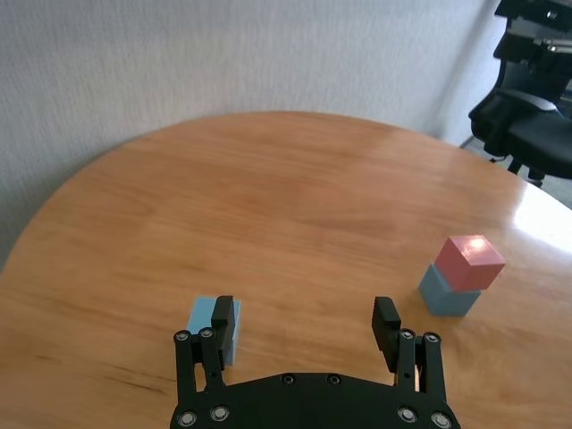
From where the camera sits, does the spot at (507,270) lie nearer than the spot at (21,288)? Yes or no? no
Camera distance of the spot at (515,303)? The estimated depth of the spot at (515,303) from the camera is 297 mm.
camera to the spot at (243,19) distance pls From where the picture was taken, the spot at (243,19) is about 516 mm away.
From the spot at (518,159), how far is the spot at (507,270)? distance from the spot at (518,159) to the spot at (507,270) is roughly 1441 mm
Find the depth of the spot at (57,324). Measured from the camera, the spot at (57,324) is 242 mm away.
